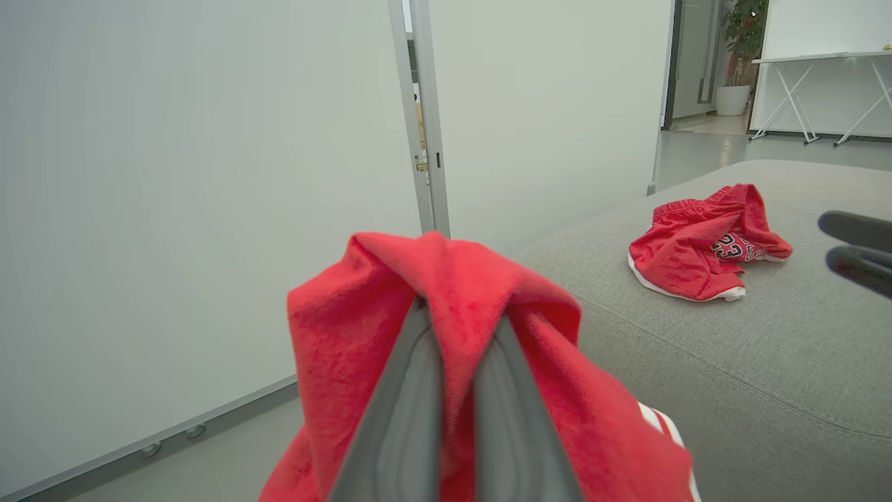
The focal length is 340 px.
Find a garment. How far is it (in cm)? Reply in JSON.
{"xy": [707, 234], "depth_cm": 43.5}
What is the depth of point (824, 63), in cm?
254.4
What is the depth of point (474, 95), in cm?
80.7
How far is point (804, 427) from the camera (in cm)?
29.3
